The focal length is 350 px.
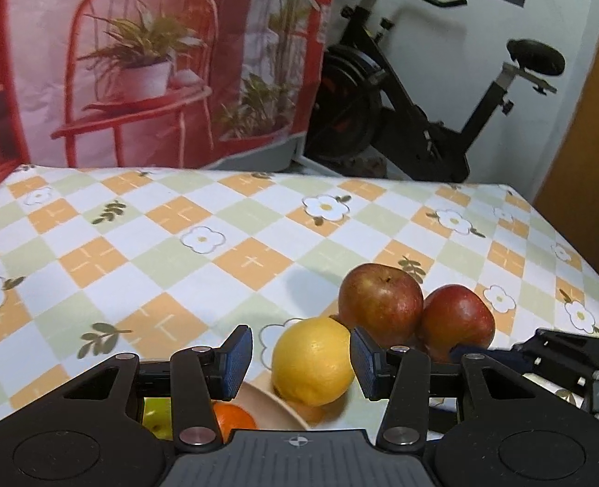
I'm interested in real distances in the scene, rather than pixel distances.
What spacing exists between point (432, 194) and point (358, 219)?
0.535 ft

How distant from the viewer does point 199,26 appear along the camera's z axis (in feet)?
2.376

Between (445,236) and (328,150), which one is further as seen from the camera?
(328,150)

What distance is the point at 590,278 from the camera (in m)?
0.393

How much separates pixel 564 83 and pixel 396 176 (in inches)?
33.66

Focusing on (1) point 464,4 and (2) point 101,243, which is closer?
(2) point 101,243

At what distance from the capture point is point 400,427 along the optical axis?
0.062 meters

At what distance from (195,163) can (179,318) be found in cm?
80.8

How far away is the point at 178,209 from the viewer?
372 mm

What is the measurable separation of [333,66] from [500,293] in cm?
116.6

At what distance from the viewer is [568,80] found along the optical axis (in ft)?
2.986

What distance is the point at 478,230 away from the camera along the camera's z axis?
0.437m

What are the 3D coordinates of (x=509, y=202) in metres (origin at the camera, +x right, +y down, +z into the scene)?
(0.378, -0.076, 0.538)

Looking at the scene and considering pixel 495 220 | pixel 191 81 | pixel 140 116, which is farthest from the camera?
pixel 191 81

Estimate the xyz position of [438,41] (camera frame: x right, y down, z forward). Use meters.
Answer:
(0.579, -0.845, 1.187)

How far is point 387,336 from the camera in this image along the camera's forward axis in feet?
0.788

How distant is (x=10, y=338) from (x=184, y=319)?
0.159 metres

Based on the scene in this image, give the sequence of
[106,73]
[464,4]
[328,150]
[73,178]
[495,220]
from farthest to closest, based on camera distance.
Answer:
[328,150] → [464,4] → [106,73] → [495,220] → [73,178]

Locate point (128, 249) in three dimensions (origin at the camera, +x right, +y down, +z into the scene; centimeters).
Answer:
(-16.7, 0.5, 31.1)

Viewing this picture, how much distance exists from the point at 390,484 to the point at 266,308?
242 mm

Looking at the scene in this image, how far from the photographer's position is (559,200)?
2.310 ft

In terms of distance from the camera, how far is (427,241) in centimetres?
39.5

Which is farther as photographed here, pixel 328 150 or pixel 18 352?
pixel 328 150
